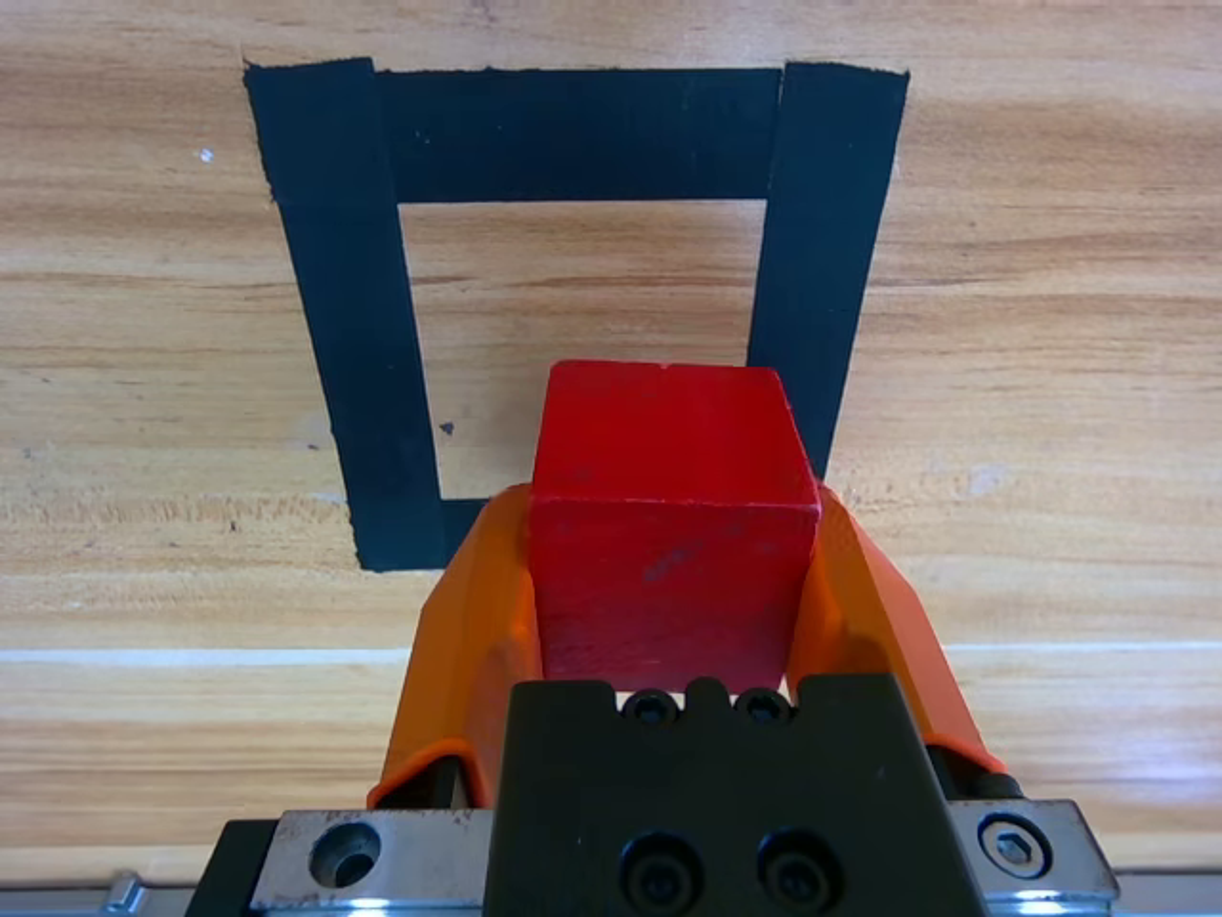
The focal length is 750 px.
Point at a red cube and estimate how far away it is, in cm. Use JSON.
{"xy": [659, 526], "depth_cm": 10.4}
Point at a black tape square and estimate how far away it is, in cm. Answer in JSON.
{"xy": [354, 342], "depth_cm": 14.0}
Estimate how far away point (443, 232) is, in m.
0.129
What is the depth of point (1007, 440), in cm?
15.5
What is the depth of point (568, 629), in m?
0.117
